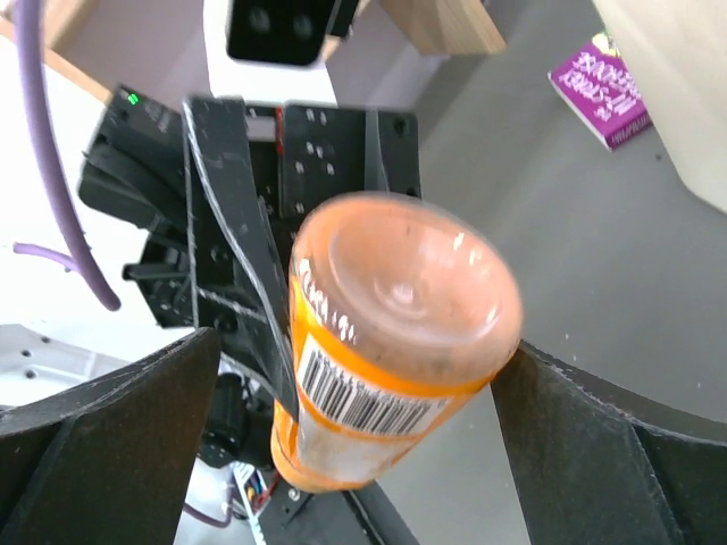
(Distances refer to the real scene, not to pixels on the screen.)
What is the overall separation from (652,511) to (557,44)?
2.094ft

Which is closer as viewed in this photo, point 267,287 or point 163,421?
point 163,421

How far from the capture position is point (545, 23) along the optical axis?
0.606 metres

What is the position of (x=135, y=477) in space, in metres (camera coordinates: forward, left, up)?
(0.092, 0.048, -0.042)

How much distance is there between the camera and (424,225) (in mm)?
125

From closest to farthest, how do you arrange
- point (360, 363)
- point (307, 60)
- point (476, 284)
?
point (360, 363) < point (476, 284) < point (307, 60)

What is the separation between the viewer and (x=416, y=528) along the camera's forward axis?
1.315 feet

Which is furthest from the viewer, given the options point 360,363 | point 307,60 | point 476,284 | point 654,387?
point 654,387

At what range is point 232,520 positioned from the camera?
56.9 centimetres

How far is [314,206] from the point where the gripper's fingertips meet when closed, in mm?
59

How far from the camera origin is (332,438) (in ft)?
0.400

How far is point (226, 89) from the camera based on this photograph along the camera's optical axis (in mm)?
194

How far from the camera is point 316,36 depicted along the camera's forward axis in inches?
7.48

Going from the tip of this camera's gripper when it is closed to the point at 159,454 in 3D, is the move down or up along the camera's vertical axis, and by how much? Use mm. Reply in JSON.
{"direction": "down", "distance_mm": 22}

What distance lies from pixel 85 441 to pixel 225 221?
0.089m

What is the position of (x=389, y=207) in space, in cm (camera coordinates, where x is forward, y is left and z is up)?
(12.5, -0.7, 1.9)

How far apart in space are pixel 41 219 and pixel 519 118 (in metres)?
0.631

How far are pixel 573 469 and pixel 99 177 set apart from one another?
0.264 meters

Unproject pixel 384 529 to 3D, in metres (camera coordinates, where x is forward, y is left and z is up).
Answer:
(0.428, -0.020, -0.245)

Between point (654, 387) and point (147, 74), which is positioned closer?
point (654, 387)

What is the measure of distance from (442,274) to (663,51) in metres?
0.223

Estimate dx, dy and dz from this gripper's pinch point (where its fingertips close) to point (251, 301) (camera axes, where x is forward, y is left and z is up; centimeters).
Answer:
(1.0, 3.6, 1.1)

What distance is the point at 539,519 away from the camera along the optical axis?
107 millimetres

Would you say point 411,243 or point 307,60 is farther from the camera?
point 307,60

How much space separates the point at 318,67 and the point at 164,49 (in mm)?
526

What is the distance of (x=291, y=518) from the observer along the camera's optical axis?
49.4cm

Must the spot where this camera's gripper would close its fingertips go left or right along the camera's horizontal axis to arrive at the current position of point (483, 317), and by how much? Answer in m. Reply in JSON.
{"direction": "right", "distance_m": 0.033}
